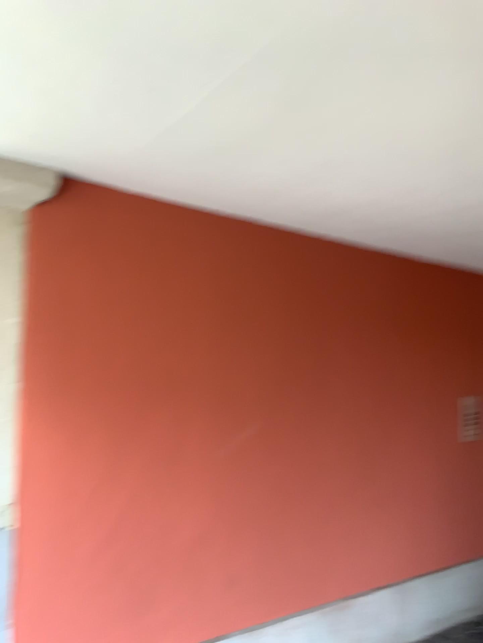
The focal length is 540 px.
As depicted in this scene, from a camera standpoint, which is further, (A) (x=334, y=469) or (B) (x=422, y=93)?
(A) (x=334, y=469)

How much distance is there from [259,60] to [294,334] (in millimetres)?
1515

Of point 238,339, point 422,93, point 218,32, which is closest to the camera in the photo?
point 218,32

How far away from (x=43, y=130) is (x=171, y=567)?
1.67 m

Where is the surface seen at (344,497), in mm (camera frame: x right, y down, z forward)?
(510, 889, 2693)

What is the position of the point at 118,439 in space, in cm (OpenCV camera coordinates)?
(-47, 46, 205)

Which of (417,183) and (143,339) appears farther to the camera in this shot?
(143,339)

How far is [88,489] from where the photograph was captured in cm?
198

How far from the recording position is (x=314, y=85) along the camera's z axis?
52.2 inches

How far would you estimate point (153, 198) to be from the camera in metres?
2.18

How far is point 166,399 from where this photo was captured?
2178 mm

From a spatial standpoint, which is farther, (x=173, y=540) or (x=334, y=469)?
(x=334, y=469)

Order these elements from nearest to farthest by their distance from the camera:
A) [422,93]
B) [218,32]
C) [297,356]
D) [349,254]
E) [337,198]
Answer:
[218,32]
[422,93]
[337,198]
[297,356]
[349,254]

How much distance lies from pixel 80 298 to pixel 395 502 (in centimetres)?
198

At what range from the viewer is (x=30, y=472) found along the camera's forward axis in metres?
1.87

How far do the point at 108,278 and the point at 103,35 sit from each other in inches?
41.3

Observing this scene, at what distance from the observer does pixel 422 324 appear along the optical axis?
3.11 m

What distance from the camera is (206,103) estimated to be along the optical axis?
1.42 m

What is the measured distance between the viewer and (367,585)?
2.72 meters

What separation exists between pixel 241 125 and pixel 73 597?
170cm

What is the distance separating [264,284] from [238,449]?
76 centimetres

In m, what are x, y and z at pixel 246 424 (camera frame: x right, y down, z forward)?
(0.02, 0.47, 2.39)

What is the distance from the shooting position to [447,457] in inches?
125
